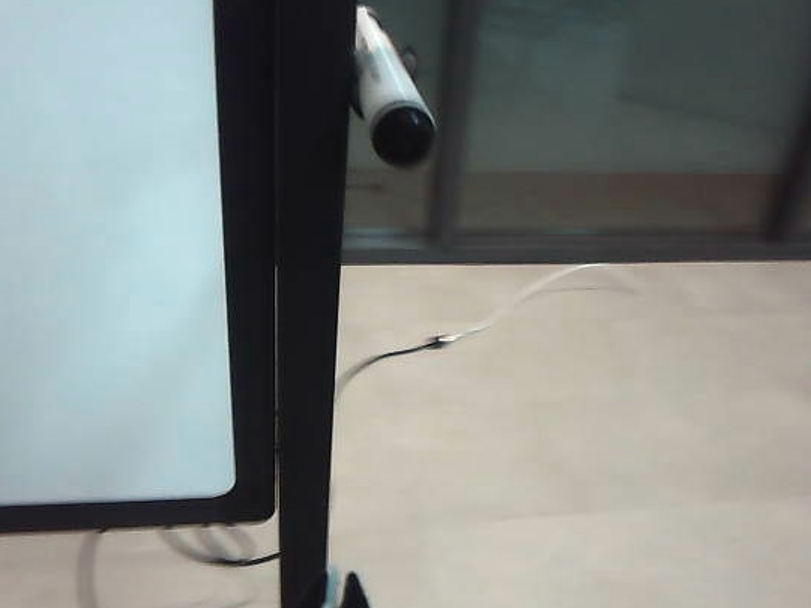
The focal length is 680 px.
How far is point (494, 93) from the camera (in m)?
1.64
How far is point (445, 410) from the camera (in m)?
1.43
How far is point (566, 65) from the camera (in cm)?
163.3
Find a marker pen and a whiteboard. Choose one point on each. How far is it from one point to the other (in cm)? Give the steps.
Marker pen: at (388, 89), depth ≈ 16.3 cm
Whiteboard: at (65, 228), depth ≈ 20.9 cm
Offset in the image plane ≈ 10.3 cm
Depth offset = 20.9 - 16.3 = 4.6 cm
Straight-line distance = √(offset in the image plane² + depth offset²) = √(10.3² + 4.6²) = 11.3 cm
